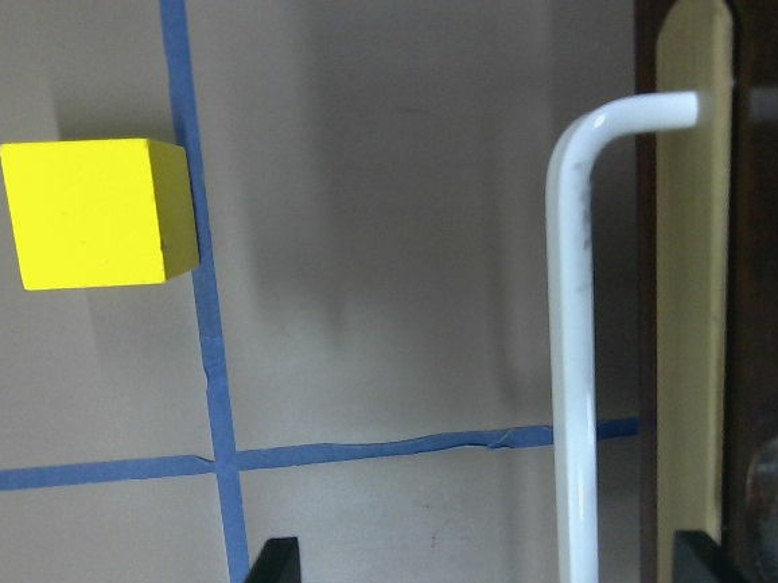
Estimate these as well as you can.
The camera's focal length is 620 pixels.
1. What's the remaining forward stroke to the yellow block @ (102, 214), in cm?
Roughly 6.9 centimetres.
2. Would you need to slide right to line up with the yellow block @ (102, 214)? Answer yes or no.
No.
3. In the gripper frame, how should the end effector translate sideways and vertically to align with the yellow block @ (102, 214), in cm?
Go 13.0 centimetres to the left and 8.9 centimetres up.
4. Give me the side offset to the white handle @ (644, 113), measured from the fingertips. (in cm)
It comes to 3.3 centimetres to the right.
